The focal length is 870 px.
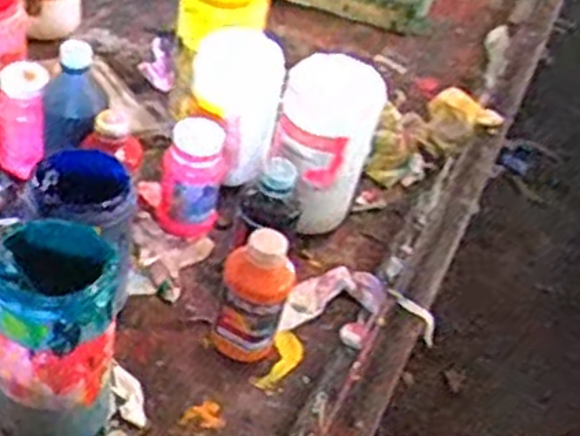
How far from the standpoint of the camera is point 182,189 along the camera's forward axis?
0.87 m

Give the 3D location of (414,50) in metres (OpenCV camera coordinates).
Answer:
(0.178, -0.245, 1.362)

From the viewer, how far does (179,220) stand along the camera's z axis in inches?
35.60

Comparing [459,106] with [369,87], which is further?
[459,106]

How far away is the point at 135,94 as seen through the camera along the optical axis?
1.10m

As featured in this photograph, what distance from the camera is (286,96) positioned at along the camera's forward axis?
931 mm

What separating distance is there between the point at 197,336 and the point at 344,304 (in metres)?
0.16

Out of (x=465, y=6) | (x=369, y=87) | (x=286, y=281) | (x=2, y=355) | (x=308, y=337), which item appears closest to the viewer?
(x=2, y=355)

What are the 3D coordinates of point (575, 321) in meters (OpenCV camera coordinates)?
(0.833, 0.313, 2.735)

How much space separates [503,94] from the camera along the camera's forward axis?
54.48 inches

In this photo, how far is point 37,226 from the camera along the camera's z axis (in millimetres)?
624

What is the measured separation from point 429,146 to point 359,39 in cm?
32.0

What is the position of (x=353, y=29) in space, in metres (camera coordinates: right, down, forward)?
(0.092, -0.283, 1.384)

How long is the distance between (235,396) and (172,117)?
0.41 meters

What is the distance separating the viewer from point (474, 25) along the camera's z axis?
1.50 meters

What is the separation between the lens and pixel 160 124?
3.461 ft

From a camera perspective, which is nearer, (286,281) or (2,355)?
(2,355)

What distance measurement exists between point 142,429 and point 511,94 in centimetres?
89.6

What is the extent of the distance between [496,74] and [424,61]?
109mm

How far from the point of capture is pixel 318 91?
92.1 cm

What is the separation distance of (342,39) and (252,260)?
2.271ft

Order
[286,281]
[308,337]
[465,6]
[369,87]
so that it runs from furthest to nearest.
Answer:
1. [465,6]
2. [369,87]
3. [308,337]
4. [286,281]
